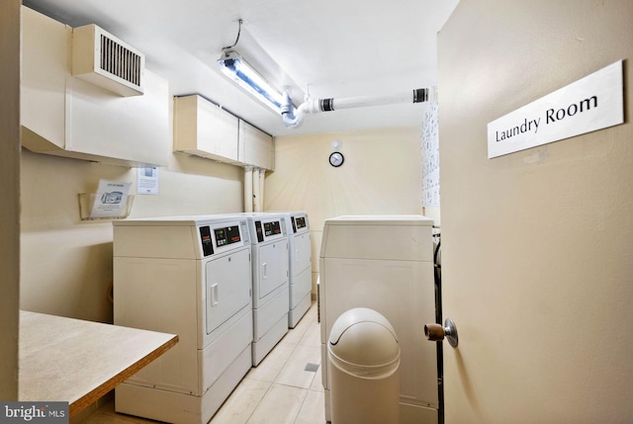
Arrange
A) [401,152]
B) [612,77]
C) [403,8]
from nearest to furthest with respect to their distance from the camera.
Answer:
[612,77] → [403,8] → [401,152]

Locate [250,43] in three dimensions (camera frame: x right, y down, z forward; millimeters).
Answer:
(-426, -1089, 1743)

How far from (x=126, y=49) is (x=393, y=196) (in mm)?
3139

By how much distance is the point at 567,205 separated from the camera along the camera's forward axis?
47cm

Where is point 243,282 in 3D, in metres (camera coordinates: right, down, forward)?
(-0.59, 0.57, 2.19)

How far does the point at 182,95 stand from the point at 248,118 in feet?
2.80

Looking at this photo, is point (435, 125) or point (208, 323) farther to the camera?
point (435, 125)

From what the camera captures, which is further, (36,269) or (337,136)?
(337,136)

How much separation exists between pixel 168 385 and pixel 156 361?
0.57 ft

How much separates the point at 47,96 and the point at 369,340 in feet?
6.37

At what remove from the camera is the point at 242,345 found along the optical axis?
7.10ft

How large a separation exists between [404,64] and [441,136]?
54.3 inches

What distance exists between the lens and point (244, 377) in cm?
221

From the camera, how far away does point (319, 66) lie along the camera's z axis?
2.07 m

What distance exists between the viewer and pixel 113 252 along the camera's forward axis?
1942 mm

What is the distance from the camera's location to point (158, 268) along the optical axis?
176 centimetres

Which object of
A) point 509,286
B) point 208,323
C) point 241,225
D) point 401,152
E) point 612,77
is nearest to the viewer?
point 612,77

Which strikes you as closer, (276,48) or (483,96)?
(483,96)

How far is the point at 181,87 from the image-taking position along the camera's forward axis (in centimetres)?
235

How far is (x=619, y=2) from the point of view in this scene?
39cm

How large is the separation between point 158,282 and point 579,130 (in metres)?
2.06

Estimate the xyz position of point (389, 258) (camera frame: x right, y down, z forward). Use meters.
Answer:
(0.45, 0.29, 1.66)

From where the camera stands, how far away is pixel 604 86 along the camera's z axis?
40 cm
